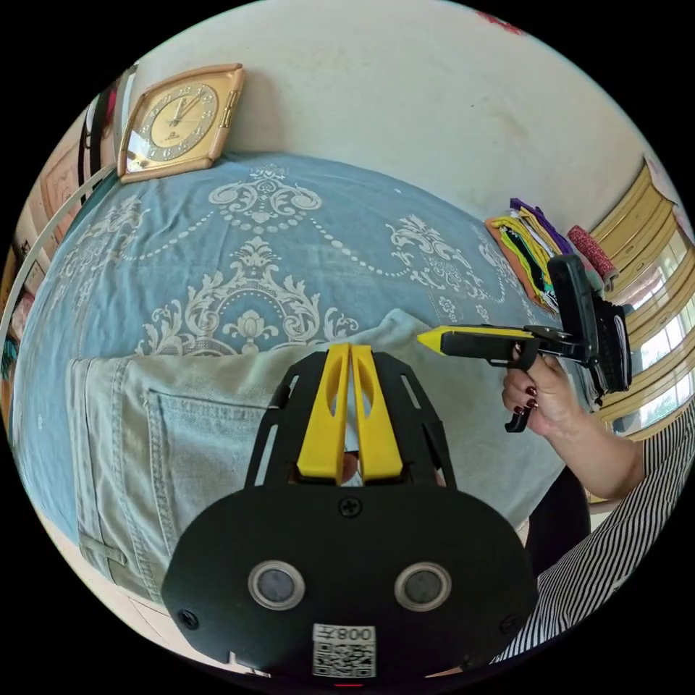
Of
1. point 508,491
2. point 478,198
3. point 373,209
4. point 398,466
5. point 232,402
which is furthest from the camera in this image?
point 478,198

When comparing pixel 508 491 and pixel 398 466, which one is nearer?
pixel 398 466

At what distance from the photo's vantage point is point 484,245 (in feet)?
2.18

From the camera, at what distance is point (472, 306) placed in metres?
0.43

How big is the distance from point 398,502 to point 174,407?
203mm

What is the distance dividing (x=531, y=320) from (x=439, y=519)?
818 millimetres

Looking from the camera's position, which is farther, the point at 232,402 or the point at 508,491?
the point at 508,491

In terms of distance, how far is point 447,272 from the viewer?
0.45m

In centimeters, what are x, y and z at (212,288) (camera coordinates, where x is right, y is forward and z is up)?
(-20.2, 25.0, 9.6)

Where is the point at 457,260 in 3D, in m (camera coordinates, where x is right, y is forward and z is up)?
(0.308, 0.500, 0.265)

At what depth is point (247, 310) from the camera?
256mm

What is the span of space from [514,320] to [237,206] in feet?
2.57

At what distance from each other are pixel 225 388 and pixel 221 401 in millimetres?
14

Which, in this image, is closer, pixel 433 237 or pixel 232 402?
pixel 232 402

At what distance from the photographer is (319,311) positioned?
29.0 cm

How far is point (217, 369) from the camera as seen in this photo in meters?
0.18

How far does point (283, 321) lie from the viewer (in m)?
0.27

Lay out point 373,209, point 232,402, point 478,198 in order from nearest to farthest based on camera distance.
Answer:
point 232,402, point 373,209, point 478,198

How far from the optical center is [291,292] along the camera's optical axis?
0.29 meters

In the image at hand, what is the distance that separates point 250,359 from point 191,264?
0.706 feet

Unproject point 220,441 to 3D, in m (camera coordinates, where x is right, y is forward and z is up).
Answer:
(-0.124, 0.161, -0.083)

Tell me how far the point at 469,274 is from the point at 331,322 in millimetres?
454

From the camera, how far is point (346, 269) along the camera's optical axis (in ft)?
1.12
